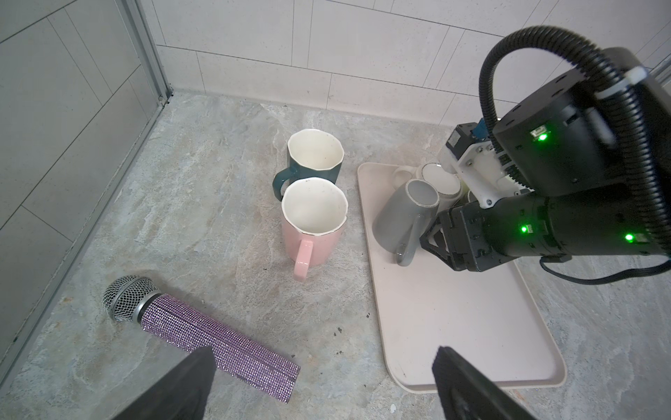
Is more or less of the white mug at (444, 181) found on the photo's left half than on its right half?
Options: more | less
less
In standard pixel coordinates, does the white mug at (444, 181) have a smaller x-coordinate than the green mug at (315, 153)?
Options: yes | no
no
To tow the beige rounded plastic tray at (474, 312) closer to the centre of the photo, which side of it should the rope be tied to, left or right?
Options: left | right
left
